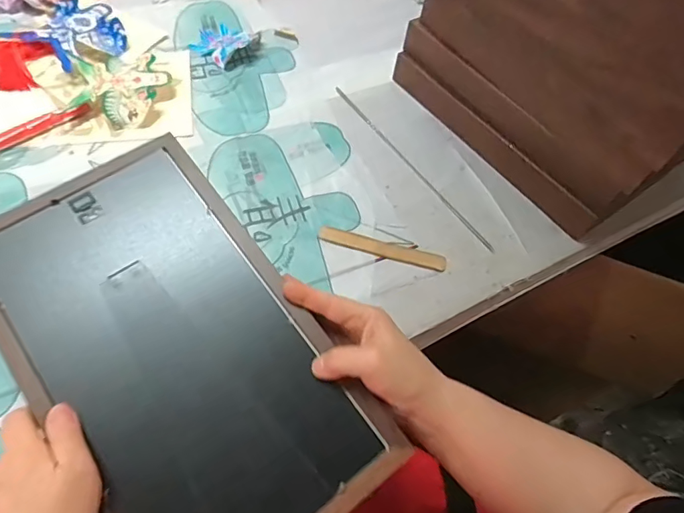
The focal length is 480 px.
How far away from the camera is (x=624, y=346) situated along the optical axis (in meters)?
0.700

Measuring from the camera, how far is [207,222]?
0.413 meters

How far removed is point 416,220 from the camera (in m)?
0.565

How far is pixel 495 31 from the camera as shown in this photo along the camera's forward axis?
54.2cm

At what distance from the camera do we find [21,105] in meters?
0.614

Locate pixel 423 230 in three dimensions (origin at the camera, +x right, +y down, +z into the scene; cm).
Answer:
(9.5, -3.0, 56.0)

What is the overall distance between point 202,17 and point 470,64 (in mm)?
428

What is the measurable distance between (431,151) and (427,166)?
0.106 ft

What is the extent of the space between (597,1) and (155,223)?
42.3 centimetres

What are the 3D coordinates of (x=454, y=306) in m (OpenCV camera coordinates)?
(0.122, 0.054, 0.517)

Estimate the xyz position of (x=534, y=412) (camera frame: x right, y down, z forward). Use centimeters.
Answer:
(47.7, 38.5, 118.2)

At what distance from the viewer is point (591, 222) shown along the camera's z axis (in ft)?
1.807

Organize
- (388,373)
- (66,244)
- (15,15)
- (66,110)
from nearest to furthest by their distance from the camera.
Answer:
1. (388,373)
2. (66,244)
3. (66,110)
4. (15,15)

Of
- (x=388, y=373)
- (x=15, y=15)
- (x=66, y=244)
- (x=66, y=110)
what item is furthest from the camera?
(x=15, y=15)

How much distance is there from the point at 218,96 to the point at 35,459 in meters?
0.501

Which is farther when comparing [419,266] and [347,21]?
[347,21]

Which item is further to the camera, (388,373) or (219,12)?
(219,12)

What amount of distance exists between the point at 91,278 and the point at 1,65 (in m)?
0.459

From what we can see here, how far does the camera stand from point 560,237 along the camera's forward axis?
0.579 meters

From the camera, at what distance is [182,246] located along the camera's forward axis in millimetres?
403

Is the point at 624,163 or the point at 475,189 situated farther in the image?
the point at 475,189

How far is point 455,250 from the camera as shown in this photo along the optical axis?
550 millimetres

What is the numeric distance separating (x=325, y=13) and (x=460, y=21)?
301 mm
